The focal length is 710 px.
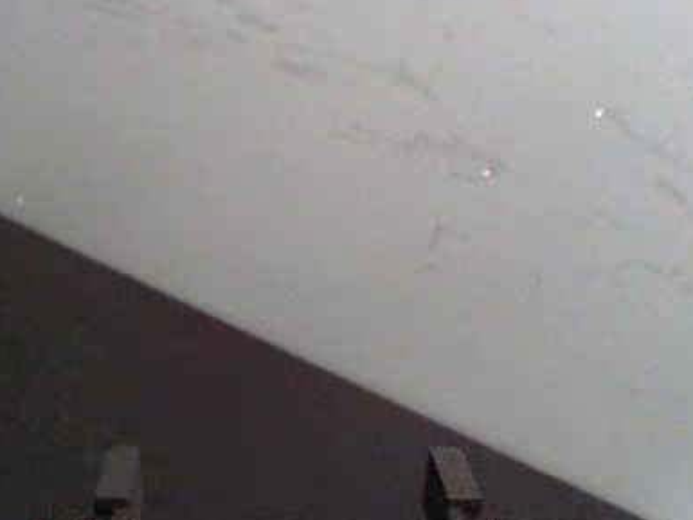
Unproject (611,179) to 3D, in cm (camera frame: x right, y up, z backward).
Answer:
(13.6, 4.3, -38.9)

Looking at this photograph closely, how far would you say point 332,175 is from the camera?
0.41 metres

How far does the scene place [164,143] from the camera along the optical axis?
0.42m

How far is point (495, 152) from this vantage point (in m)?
0.39

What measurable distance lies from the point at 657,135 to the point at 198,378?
0.27 metres

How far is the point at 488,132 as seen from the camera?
389mm

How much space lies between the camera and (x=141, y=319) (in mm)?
406

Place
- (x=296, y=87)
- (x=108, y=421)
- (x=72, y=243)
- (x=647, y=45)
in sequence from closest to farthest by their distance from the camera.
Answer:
(x=108, y=421), (x=647, y=45), (x=296, y=87), (x=72, y=243)

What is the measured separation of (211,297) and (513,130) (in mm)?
208

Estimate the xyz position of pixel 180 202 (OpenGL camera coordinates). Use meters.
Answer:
(-0.103, 0.036, -0.431)

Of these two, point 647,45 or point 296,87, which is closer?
point 647,45

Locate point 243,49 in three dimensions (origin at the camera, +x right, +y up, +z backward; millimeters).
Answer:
(-58, 118, -391)

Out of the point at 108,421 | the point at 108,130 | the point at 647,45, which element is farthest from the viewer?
the point at 108,130

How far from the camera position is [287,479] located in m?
0.34

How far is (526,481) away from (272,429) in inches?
5.81

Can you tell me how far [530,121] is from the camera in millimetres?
384

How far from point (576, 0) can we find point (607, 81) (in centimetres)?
4.3

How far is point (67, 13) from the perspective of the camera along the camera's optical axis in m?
0.40

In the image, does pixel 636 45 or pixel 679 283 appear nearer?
pixel 636 45

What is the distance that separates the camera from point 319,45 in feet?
1.26

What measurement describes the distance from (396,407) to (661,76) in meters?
0.22

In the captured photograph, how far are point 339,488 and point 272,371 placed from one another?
8.4cm

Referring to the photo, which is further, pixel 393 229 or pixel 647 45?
pixel 393 229
